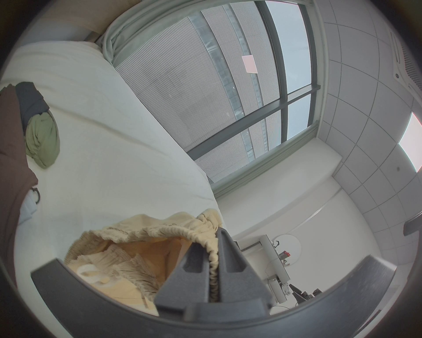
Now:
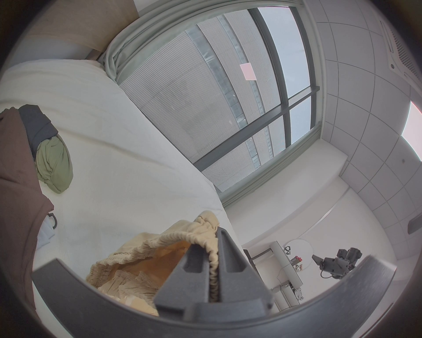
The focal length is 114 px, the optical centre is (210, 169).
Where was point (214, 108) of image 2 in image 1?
[212, 96]
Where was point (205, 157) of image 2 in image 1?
[199, 146]
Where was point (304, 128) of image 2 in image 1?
[301, 125]
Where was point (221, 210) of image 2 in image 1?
[212, 200]
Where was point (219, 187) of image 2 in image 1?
[211, 178]
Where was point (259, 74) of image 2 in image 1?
[260, 67]
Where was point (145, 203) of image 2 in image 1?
[132, 185]
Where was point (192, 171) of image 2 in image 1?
[185, 159]
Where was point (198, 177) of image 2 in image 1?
[191, 166]
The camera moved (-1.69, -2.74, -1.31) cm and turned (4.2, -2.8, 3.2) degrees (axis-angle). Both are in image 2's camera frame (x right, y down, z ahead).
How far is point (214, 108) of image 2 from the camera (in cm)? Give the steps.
Match in image 1: (212, 96)
Lens distortion: too large to triangulate
Estimated depth ≈ 120.6 cm
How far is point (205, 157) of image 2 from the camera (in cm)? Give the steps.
Match in image 1: (199, 146)
Lens distortion: small
Without the rotation = (199, 146) rotated by (-4.2, 2.8, -3.2) degrees = (204, 155)
Disparity in y = 155 − 157 = -2 px, too small to triangulate
Estimated depth ≈ 156.0 cm
